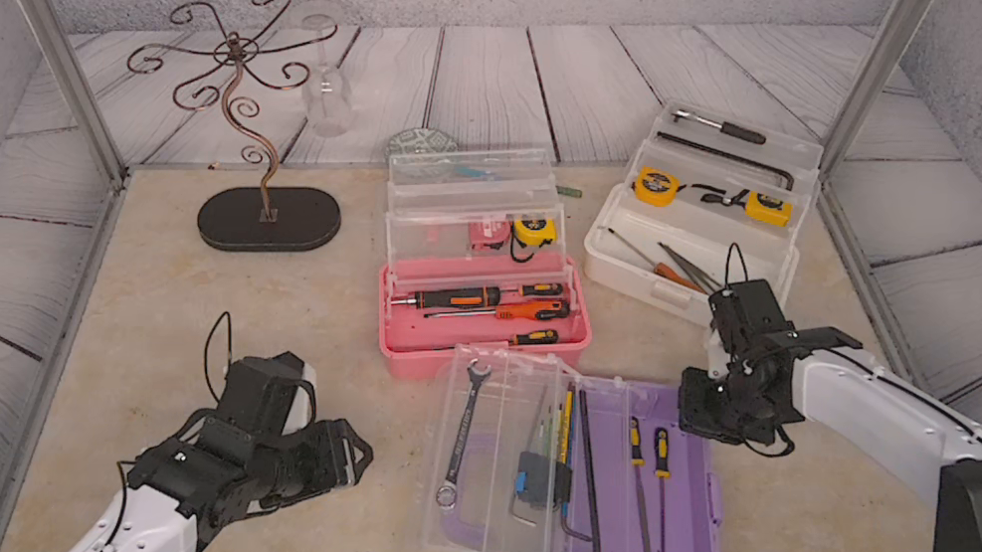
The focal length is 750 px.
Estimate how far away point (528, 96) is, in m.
1.180
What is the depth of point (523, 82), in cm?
115.6
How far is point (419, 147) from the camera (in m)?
1.224
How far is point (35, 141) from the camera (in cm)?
104.0
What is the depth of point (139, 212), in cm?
120.4
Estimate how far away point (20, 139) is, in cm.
100.4
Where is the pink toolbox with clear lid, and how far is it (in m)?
(476, 255), 1.029 m
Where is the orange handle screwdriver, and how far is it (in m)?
(513, 309), 1.037 m
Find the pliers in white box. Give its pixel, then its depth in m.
(707, 283), 1.074 m
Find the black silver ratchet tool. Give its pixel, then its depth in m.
(682, 111), 1.139 m
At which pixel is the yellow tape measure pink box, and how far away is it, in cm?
(545, 232), 102.8 cm
